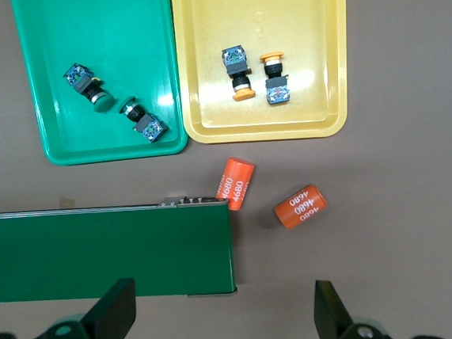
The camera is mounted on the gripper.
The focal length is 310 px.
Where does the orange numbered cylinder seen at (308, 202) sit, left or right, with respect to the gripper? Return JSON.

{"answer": "right"}

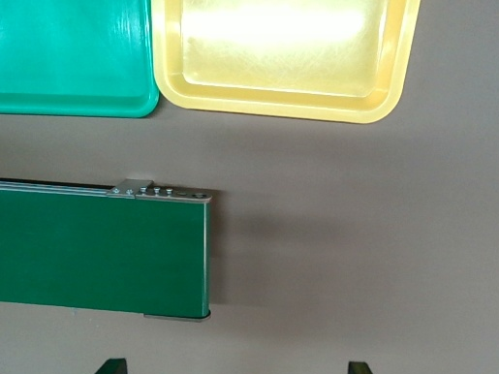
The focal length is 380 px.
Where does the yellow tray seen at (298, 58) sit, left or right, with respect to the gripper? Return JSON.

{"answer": "right"}

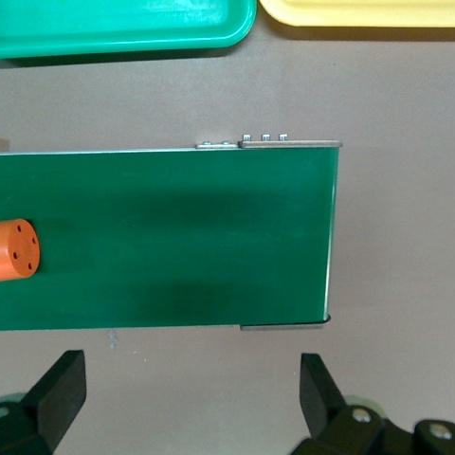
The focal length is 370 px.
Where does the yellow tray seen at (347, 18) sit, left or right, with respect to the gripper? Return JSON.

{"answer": "right"}

